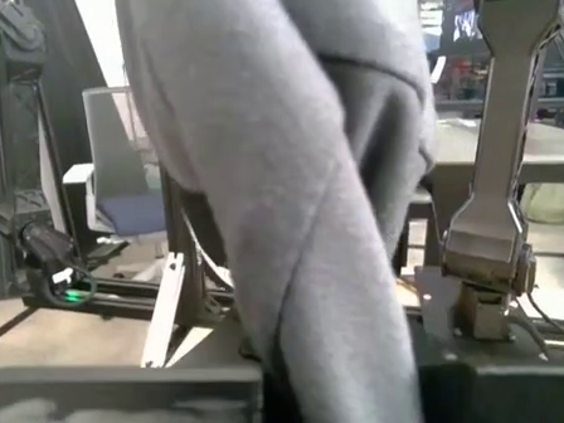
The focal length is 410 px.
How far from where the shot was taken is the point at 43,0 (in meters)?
2.421

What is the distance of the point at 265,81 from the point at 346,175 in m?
0.021

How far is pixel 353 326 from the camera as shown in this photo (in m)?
0.062

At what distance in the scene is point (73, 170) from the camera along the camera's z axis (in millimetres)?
1830

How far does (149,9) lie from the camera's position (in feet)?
0.229

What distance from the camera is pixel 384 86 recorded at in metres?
0.082

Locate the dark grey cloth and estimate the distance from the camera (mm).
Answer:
(338, 345), 61 mm

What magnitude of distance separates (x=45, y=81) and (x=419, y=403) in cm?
281.3

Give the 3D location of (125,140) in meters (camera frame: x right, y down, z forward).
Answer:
(-0.887, -0.402, 2.250)

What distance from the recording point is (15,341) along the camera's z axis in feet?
6.225

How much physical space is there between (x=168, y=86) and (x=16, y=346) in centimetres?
226.4

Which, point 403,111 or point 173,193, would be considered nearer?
point 403,111

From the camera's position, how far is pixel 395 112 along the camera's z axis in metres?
0.084

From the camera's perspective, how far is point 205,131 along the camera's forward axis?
0.068 m

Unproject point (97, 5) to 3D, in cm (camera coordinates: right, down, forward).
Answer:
(-137.5, -153.2, 292.6)

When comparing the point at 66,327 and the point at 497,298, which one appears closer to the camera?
the point at 497,298

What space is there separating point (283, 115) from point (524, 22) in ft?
1.386

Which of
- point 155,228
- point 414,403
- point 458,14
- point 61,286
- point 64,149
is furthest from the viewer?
point 64,149
